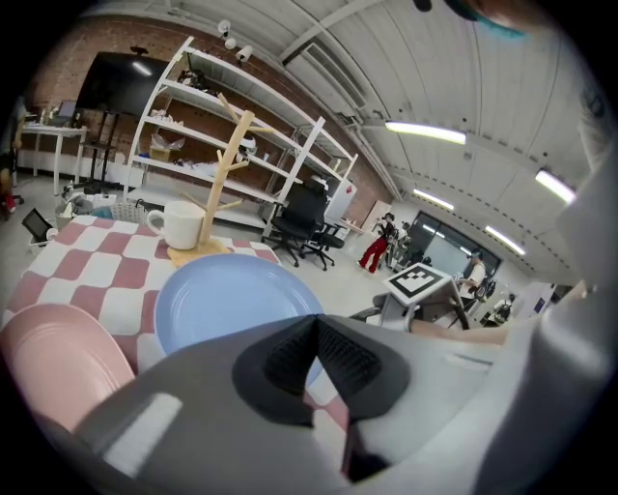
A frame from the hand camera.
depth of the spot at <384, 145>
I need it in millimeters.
2896 mm.

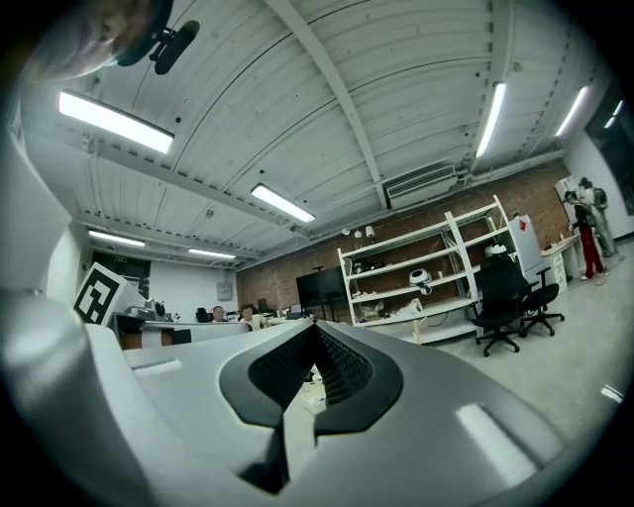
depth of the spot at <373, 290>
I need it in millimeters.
2895 mm.

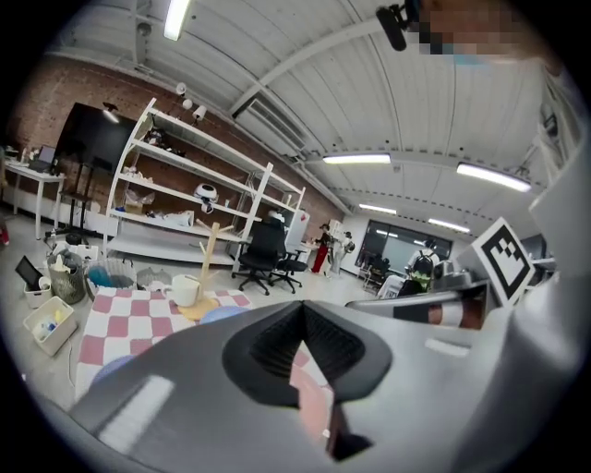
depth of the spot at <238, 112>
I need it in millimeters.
1890 mm.

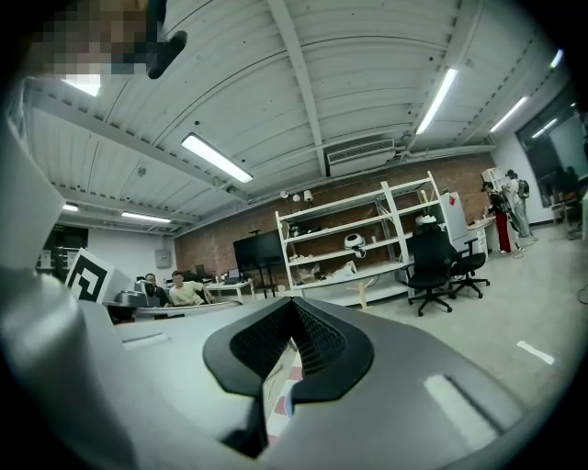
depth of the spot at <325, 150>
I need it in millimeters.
2241 mm.

